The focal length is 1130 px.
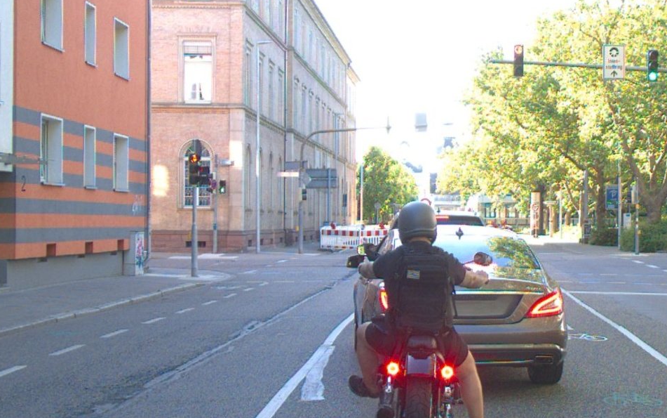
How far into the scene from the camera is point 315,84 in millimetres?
71925

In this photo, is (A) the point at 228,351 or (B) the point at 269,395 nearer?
(B) the point at 269,395

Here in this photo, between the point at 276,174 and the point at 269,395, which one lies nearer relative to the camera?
the point at 269,395

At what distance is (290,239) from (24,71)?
3848 centimetres

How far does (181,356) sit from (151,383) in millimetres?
2357

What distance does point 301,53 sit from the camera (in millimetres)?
65198

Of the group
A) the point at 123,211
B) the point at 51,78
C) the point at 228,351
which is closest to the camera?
the point at 228,351

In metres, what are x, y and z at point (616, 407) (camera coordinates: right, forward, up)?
(2.33, 9.13, -1.56)

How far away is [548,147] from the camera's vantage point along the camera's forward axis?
7144 centimetres

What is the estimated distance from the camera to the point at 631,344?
13.8 meters

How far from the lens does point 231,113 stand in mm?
49080

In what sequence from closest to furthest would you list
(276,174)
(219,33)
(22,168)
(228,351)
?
1. (228,351)
2. (22,168)
3. (219,33)
4. (276,174)

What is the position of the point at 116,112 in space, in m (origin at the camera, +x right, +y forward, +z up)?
(-5.35, 29.16, 2.29)

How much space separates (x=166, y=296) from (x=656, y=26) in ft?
101

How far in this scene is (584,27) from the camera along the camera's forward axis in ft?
171

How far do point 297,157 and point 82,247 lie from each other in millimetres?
37161

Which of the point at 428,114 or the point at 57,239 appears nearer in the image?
the point at 57,239

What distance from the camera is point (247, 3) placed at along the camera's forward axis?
50.7 meters

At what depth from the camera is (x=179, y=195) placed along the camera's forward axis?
49317 millimetres

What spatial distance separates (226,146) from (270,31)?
8631mm

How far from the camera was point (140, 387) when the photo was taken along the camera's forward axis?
1109 cm

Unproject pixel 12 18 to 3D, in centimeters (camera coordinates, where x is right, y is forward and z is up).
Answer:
(-611, 2268, 347)

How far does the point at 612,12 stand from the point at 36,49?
35.0m
